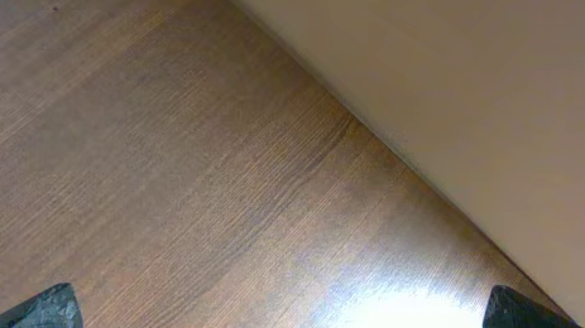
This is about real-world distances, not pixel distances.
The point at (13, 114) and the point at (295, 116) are 32.4 cm apart.
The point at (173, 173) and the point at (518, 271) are 45.1 cm apart.
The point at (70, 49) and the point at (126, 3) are 9.4 cm apart.
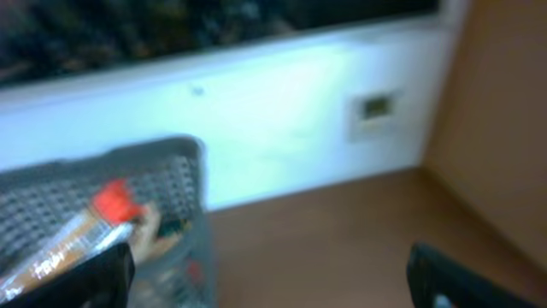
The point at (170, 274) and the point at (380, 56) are 58.1 cm apart.
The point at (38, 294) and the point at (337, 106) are 64.9 cm apart.
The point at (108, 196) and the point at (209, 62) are 31.7 cm apart.
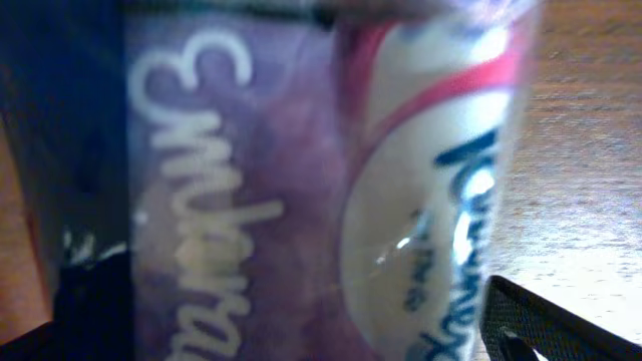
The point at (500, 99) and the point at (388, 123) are 3.1 cm apart.
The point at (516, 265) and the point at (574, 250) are 1.8 cm apart.
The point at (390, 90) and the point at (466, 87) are 2.0 cm apart.
